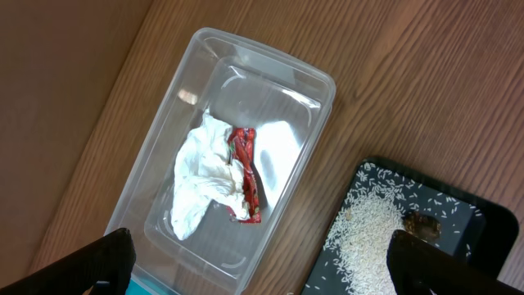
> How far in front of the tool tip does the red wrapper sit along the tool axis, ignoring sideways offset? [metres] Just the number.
0.285
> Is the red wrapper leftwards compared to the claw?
Yes.
